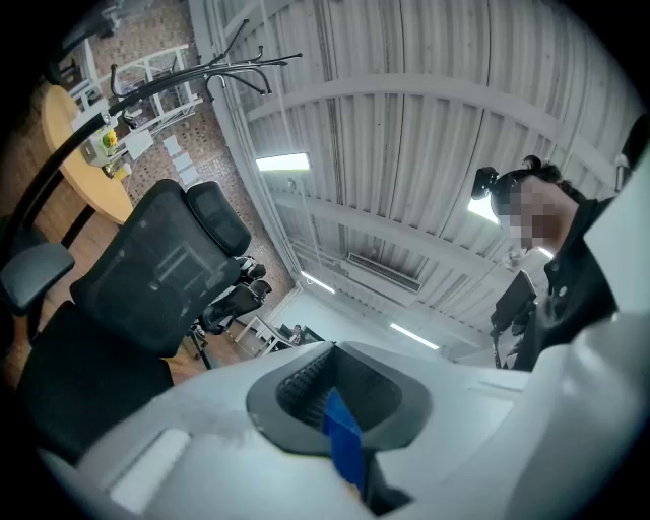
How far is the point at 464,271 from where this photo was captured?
62.34 inches

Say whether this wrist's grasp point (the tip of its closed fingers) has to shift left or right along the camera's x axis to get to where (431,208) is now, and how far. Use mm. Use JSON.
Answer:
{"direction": "right", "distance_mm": 1174}

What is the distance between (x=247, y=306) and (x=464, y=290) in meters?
3.00

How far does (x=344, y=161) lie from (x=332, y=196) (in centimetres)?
62.2

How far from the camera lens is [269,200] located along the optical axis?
2763mm

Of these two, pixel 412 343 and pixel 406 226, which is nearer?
pixel 406 226

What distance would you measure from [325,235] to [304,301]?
2.10 m

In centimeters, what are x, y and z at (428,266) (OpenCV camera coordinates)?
(151.4, 5.7, 211.2)

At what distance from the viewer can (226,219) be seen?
0.56 meters

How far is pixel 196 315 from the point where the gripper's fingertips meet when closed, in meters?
0.66

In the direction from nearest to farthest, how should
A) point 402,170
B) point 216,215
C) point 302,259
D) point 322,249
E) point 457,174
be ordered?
point 216,215 < point 457,174 < point 402,170 < point 322,249 < point 302,259

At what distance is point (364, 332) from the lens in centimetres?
372.5

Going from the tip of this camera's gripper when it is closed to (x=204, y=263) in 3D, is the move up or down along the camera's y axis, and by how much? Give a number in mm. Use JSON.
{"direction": "up", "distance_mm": 51}

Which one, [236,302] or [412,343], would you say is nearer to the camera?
[236,302]

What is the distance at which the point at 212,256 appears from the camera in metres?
0.54

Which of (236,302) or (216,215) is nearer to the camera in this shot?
(216,215)

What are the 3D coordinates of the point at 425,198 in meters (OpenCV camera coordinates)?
(1.087, -0.729, 1.501)

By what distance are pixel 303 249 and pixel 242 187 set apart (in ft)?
5.97

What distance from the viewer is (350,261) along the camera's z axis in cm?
266.1

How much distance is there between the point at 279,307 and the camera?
423.1cm

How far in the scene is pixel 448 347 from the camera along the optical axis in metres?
2.81

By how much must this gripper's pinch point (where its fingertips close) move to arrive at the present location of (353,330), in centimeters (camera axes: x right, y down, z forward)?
(64.4, 171.1, 367.0)

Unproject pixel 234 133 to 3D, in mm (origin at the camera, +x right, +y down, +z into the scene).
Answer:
(-1615, -2212, 1915)

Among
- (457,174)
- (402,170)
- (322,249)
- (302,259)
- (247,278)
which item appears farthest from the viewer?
(302,259)

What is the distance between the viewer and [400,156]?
1.35 meters

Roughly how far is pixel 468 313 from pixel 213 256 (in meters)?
3.48

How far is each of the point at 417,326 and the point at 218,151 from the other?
16.862 feet
